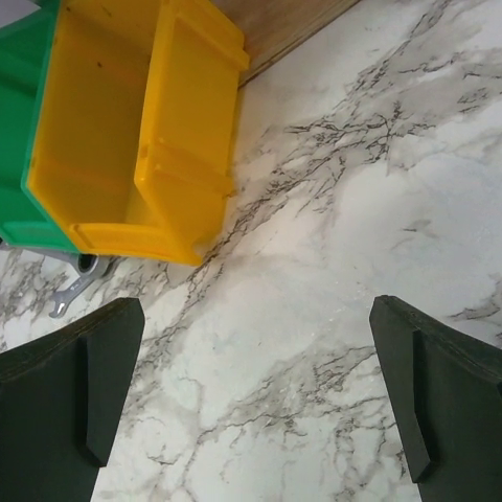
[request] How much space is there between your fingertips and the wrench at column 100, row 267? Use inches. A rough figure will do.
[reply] 9 in
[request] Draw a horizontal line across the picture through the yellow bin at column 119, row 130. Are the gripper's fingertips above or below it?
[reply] Below
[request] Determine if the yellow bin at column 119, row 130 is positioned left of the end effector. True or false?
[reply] True
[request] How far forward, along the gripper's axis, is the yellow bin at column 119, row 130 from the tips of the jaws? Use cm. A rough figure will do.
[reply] 20 cm
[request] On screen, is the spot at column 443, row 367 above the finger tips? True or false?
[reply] False
